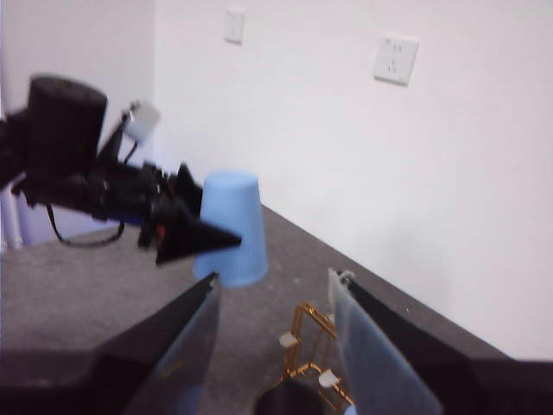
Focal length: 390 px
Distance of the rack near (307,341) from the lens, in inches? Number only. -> 29.3
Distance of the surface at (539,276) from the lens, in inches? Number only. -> 28.4
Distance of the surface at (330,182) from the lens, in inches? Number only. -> 39.5
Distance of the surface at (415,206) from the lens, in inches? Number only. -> 33.8
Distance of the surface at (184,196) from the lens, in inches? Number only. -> 16.2
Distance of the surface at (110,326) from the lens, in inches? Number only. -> 27.8
